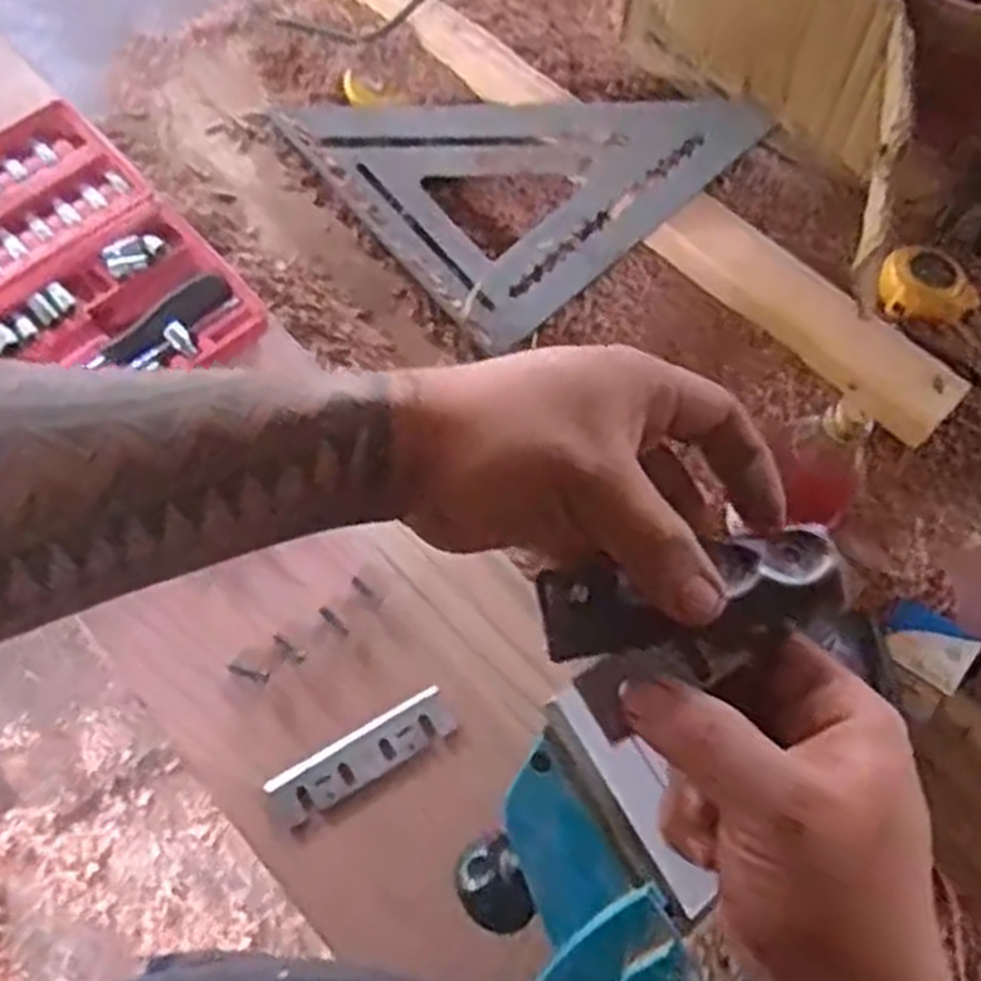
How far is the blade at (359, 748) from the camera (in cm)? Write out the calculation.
Endpoints: (270, 812), (448, 708)
Real span ≈ 11.7 cm
Span in the image = √((448 − 270)² + (812 − 708)²) = 206 px
Focal length ≈ 990 px
Distance = focal length × real span / span in the image = 990 × 11.7 / 206 = 56.2 cm
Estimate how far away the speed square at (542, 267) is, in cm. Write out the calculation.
Endpoints: (279, 130), (770, 124)
Real span ≈ 39.4 cm
Span in the image = √((770 − 279)² + (130 − 124)²) = 491 px
Distance = focal length × real span / span in the image = 990 × 39.4 / 491 = 79.4 cm
